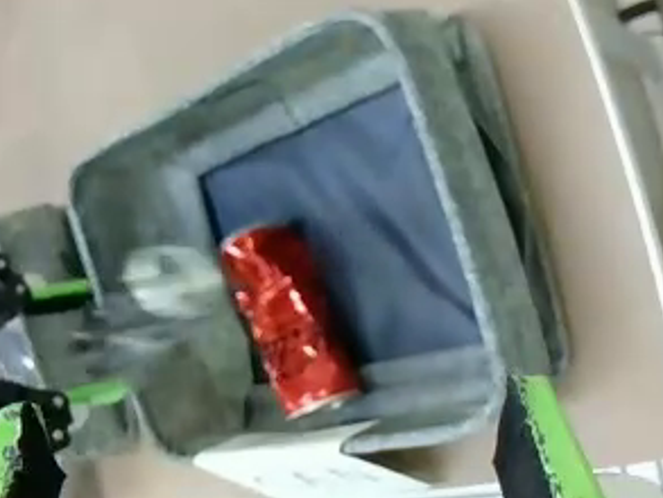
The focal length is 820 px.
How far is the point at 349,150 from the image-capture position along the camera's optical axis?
52.8 cm

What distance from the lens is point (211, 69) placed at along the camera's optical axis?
1.960 feet

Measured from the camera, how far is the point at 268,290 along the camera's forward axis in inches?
20.65

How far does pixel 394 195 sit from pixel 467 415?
15.1cm

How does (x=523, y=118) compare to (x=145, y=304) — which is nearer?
(x=523, y=118)

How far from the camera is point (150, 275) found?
1.831ft

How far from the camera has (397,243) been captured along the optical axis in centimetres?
51.7

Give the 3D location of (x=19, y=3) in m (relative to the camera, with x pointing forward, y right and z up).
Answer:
(0.736, -0.301, 0.239)

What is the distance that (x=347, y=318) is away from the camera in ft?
1.791

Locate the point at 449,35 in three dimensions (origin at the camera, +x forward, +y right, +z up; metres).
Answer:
(0.449, 0.067, 0.119)

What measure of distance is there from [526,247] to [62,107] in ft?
1.503

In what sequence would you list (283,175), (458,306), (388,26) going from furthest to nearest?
(283,175) > (458,306) > (388,26)

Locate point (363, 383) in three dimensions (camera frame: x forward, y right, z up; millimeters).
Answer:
(533, 21, -88)

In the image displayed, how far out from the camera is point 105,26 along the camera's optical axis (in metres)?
0.665

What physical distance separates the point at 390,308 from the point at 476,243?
0.477 feet

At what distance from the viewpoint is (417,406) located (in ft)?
1.586

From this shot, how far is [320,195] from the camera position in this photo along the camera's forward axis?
0.546 metres

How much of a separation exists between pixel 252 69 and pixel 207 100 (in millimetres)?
51

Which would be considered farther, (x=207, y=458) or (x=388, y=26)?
(x=207, y=458)

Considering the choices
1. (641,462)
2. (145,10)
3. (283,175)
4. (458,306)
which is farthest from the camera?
(145,10)

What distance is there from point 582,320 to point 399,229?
0.129 meters

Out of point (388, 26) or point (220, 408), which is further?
point (220, 408)
